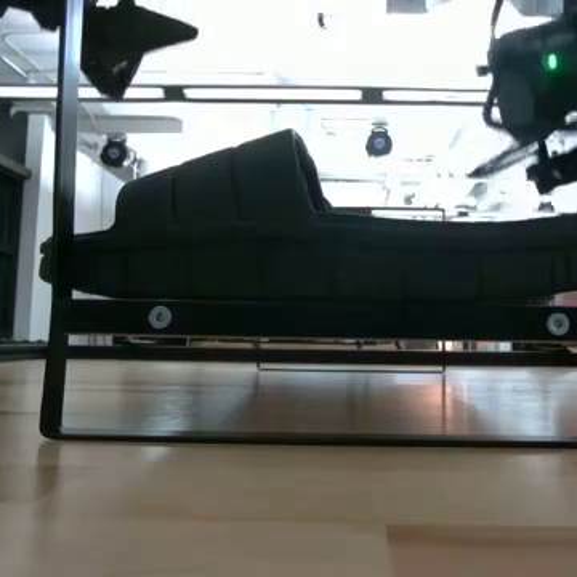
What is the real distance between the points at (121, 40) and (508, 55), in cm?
27.2
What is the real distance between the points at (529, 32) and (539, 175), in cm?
10.8
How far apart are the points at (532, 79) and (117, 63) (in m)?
0.294
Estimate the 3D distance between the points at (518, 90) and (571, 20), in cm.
6.6
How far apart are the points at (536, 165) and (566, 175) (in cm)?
2.4
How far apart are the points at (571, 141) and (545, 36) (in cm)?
9.9
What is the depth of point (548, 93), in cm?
34.3
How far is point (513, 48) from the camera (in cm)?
35.0
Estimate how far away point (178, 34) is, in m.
0.367
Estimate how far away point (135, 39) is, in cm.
37.1
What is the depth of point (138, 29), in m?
0.373
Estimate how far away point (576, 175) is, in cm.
42.1
